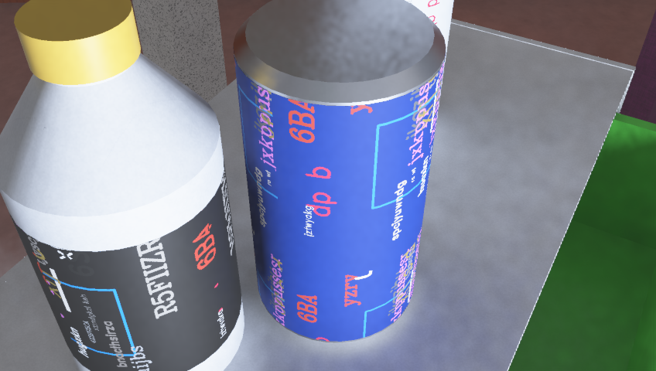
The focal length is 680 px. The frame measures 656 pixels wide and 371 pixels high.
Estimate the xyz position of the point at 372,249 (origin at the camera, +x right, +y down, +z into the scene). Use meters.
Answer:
(0.015, 0.022, 0.233)

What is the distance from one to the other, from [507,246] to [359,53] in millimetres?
146

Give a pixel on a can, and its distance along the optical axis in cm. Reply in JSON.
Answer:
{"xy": [337, 157], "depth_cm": 20.2}

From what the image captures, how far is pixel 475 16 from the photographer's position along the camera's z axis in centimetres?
281.1

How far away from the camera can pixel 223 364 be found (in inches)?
10.20

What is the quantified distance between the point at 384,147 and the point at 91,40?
0.282ft

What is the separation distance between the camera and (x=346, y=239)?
0.226 m

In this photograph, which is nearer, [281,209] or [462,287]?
[281,209]

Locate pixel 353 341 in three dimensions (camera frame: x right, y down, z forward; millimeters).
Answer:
(10, 61, 266)

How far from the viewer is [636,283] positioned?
1.468ft

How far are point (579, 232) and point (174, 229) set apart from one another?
359mm

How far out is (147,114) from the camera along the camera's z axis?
189 millimetres

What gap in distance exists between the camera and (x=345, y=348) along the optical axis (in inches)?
10.57

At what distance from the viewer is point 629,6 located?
2879mm

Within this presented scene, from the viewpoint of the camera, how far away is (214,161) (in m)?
0.207

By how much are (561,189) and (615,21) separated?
275.1 cm

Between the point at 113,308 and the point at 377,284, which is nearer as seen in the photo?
the point at 113,308

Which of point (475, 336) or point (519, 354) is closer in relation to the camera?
point (475, 336)
